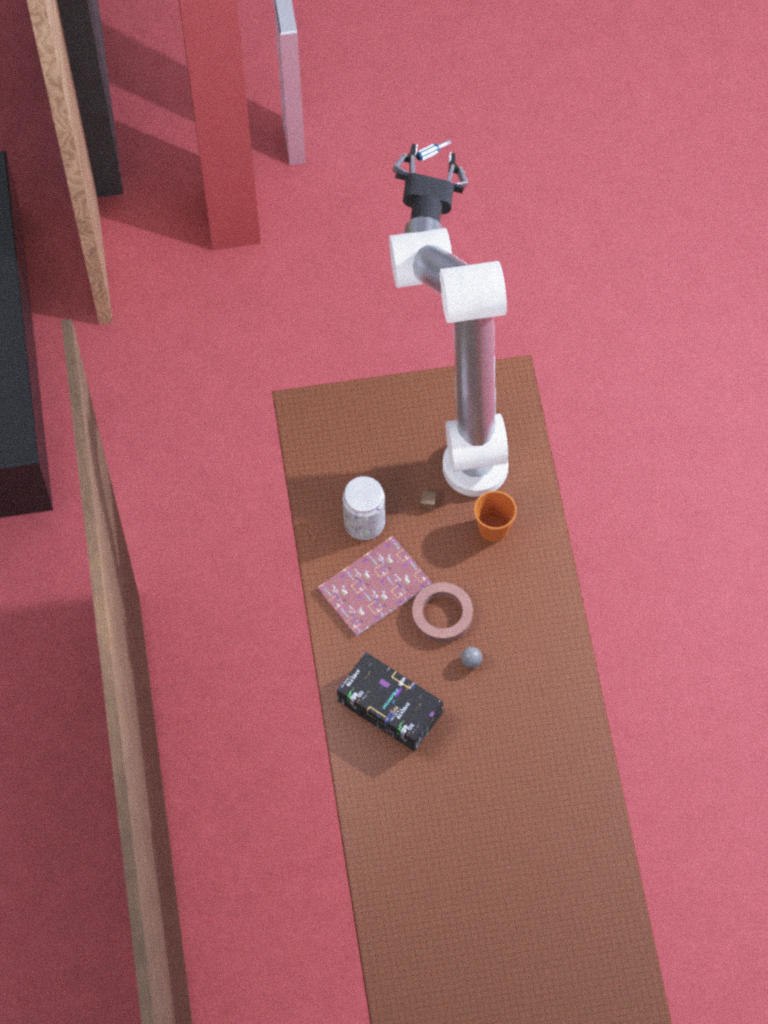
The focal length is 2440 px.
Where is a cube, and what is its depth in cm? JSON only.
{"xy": [428, 500], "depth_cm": 468.2}
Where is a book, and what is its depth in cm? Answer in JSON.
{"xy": [374, 586], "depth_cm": 462.1}
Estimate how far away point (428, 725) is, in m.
4.469
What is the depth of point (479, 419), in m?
4.538
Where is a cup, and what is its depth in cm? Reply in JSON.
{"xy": [494, 515], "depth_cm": 469.0}
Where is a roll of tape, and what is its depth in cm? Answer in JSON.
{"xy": [442, 592], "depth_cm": 460.5}
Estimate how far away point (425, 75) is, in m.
6.256
